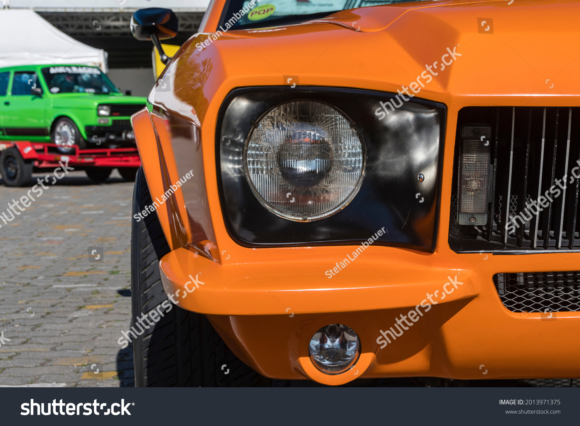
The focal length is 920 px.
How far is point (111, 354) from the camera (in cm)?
227.1
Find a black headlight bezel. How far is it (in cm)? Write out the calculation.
Location: (370, 194)
Endpoints: (217, 163), (439, 187)
Span in the image = √((439 - 217)² + (187 - 163)²) = 223 px
Physical span ≈ 33.0 cm
Depth = focal length · physical span / span in the image = 920 · 33.0 / 223 = 136.1 cm
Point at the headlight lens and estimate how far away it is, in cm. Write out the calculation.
Location: (304, 161)
Endpoints: (276, 107), (331, 214)
Span in the image = √((331 - 276)² + (214 - 107)²) = 120 px
Physical span ≈ 17.8 cm
Depth = focal length · physical span / span in the image = 920 · 17.8 / 120 = 136.5 cm
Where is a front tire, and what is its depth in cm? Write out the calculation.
Location: (178, 327)
Endpoints: (138, 170), (204, 386)
Span in the image = √((204 - 138)² + (386 - 170)²) = 226 px
Physical span ≈ 37.5 cm
Depth = focal length · physical span / span in the image = 920 · 37.5 / 226 = 152.7 cm
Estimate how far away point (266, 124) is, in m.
1.36
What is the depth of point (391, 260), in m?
1.31
